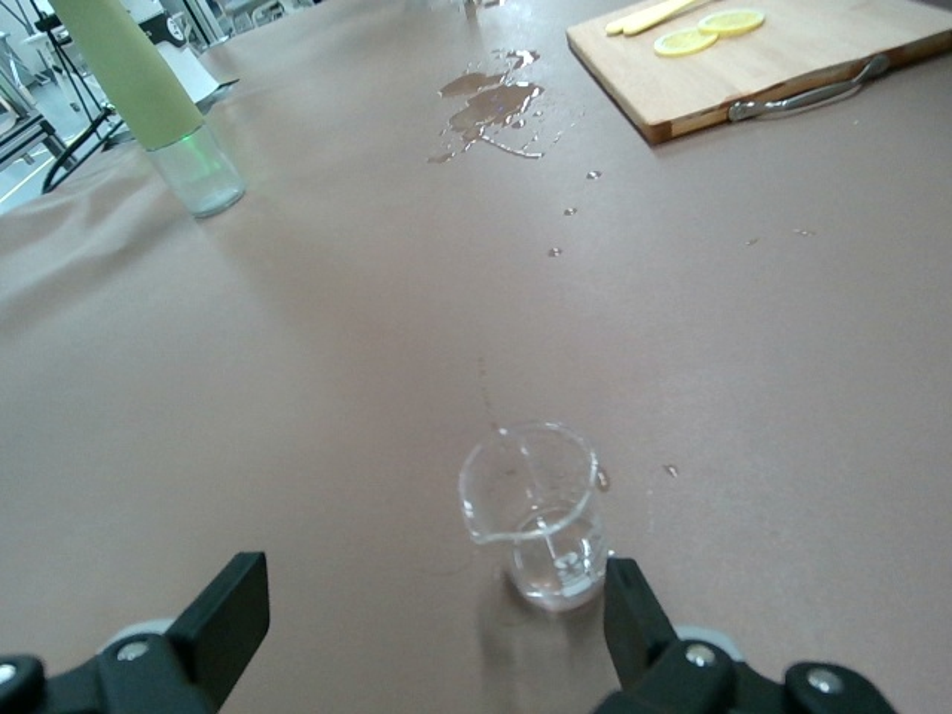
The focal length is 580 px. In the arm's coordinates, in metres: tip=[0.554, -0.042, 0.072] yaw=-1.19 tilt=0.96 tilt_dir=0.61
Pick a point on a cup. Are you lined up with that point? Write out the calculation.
Cup: at (530, 475)
Spot straight below the gripper: (512, 655)
Gap right in the picture ≈ 0.013 m
Gap up in the picture ≈ 0.078 m
Picture right, in the arm's axes = (cos(yaw), sin(yaw)) = (cos(-1.19), sin(-1.19)) = (0.372, -0.928)
Picture up, in the arm's axes = (-sin(yaw), cos(yaw)) = (0.928, 0.372)
Move = gap right × picture right + gap up × picture up = 0.013 × (0.372, -0.928) + 0.078 × (0.928, 0.372) = (0.077, 0.017) m
New position = tip + move = (0.554, -0.042) + (0.077, 0.017) = (0.631, -0.025) m
Length of the move = √(0.077² + 0.017²) = 0.079 m
Lined up (within 0.02 m)? 0.079 ≥ 0.02, so no
